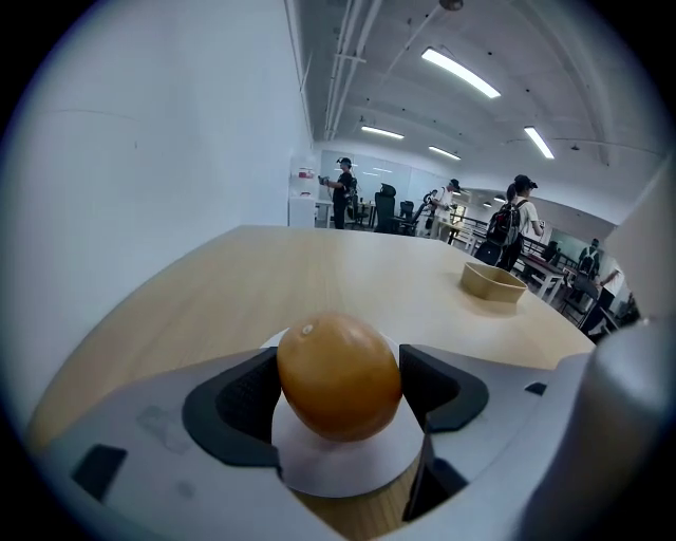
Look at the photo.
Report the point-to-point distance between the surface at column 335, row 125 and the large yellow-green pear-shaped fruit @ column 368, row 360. Large yellow-green pear-shaped fruit not visible.
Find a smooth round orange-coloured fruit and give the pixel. column 338, row 375
